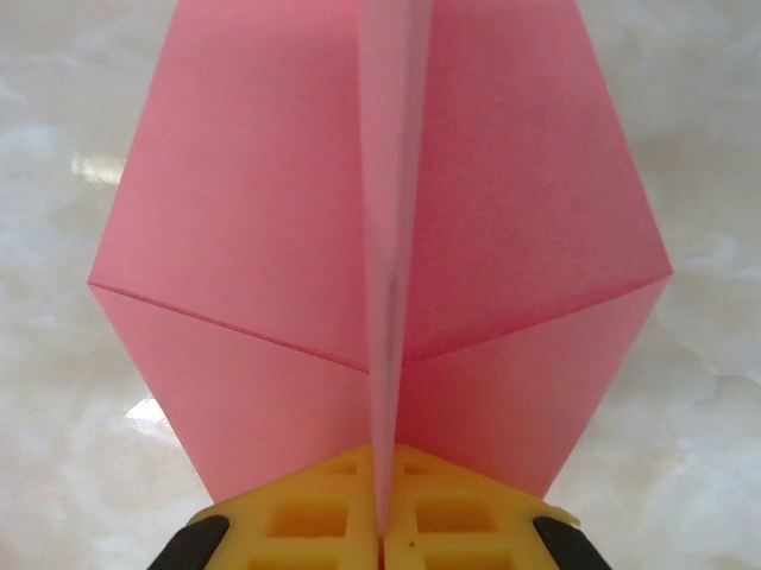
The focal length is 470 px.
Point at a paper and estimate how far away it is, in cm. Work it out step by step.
Position in the image: (382, 214)
Edges: (94, 266), (670, 266)
Apparent span = 670 - 94 = 576 px
Physical span ≈ 12.1 cm
Distance from the camera = focal length * physical span / apparent span = 470 * 12.1 / 576 = 9.9 cm
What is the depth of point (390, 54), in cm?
9.0
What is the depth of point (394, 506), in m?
0.066
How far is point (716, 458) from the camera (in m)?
0.113
